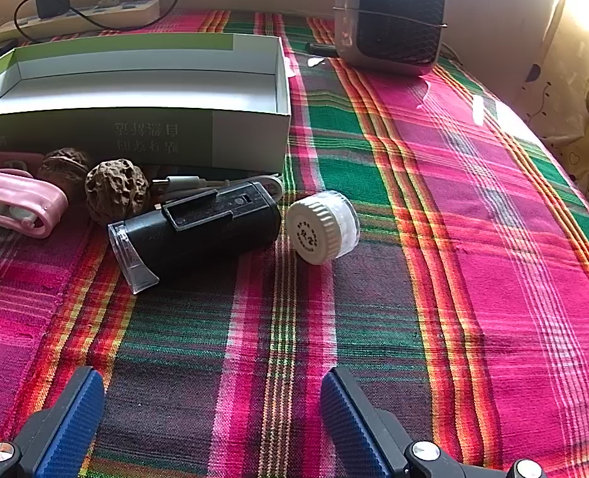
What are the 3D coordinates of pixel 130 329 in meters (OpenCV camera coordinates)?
(-0.058, 0.032, 0.126)

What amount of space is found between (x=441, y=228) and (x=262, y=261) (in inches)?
3.97

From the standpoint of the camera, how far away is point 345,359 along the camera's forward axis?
0.133 m

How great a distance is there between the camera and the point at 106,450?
0.305ft

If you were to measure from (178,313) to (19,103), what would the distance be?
0.809 feet

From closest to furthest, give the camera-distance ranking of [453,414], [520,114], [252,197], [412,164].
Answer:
[453,414], [252,197], [412,164], [520,114]

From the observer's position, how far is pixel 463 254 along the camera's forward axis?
7.27 inches

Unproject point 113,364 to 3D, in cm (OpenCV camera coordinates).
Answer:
(-5.9, 4.2, 11.4)

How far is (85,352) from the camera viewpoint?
11.4cm

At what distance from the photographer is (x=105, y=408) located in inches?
4.05

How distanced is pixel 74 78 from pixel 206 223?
0.805ft

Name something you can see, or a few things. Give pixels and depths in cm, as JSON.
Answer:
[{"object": "small heater", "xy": [391, 9], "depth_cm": 31.7}]

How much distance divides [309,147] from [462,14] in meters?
0.532

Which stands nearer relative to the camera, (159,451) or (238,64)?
(159,451)

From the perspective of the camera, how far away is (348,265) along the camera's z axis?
0.165 m

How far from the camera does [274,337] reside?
0.134m

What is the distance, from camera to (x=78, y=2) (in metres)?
0.471
